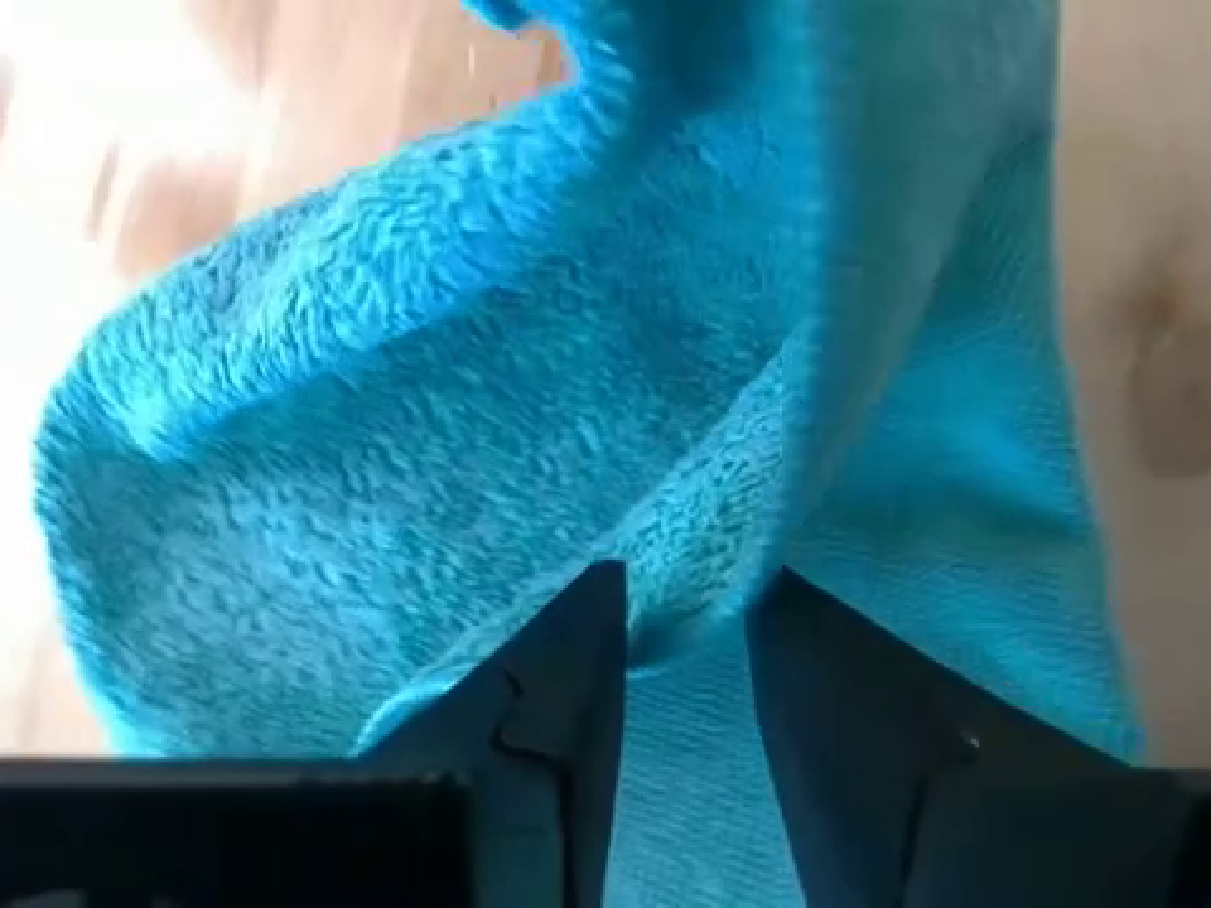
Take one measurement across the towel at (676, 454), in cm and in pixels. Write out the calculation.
Real size ≈ 17.9 cm
Endpoints: (34, 454), (1078, 454)
Size in pixels = 1078 - 34 = 1044 px
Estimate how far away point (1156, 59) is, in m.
0.149
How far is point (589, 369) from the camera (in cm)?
14.0
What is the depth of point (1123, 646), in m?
0.126
